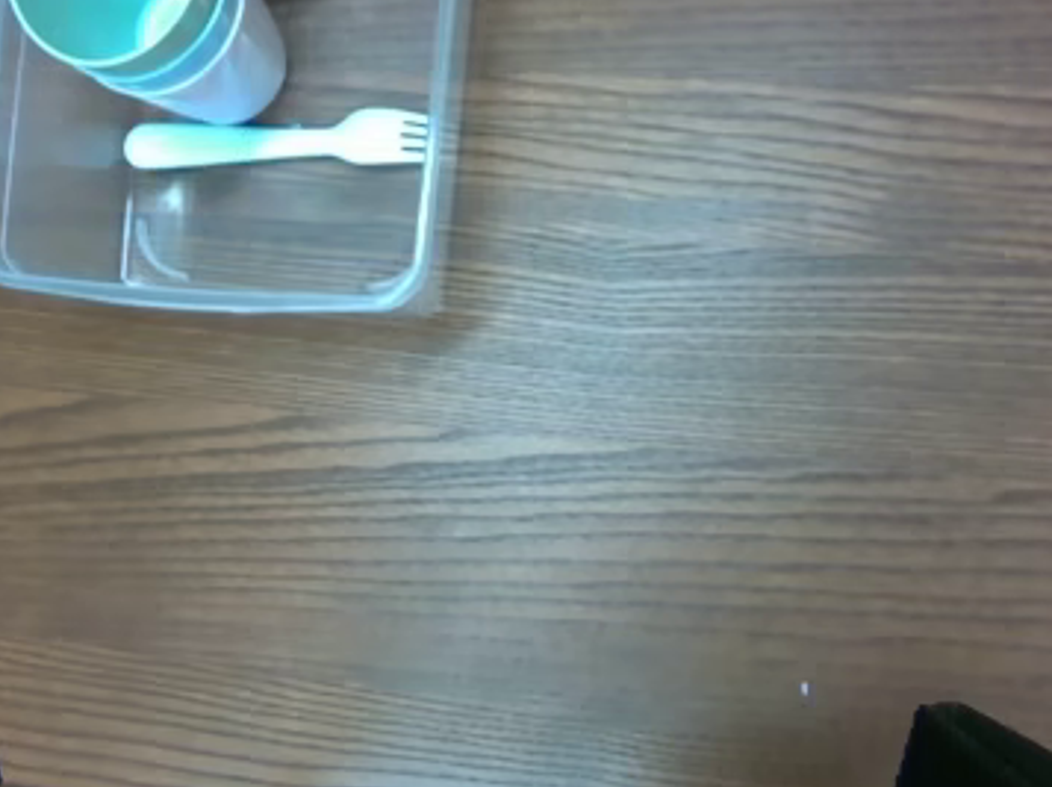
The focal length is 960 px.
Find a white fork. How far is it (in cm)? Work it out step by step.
Location: (384, 134)
Edges: (124, 143), (428, 136)
Size in pixels = sqrt((428 - 124)^2 + (143 - 136)^2) = 304 px
Physical size: about 14.6 cm
Distance from the camera = focal length * physical size / size in pixels = 960 * 14.6 / 304 = 46.1 cm
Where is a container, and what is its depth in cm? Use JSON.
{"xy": [293, 237], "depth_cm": 44.9}
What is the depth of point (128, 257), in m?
0.46
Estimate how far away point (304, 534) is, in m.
0.44
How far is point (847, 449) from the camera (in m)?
0.40
